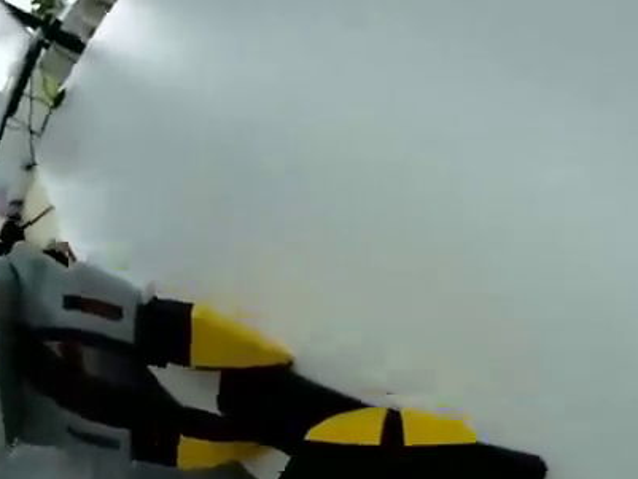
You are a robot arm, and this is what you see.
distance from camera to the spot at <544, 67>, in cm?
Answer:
I'd say 12.0 cm.
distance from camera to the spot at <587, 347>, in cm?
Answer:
I'd say 9.7 cm.
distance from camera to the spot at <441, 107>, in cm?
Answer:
I'd say 14.1 cm.
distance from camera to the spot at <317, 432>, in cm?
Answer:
I'd say 8.2 cm.
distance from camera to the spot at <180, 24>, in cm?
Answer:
I'd say 26.9 cm.
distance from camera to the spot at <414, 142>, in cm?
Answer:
I'd say 14.4 cm.
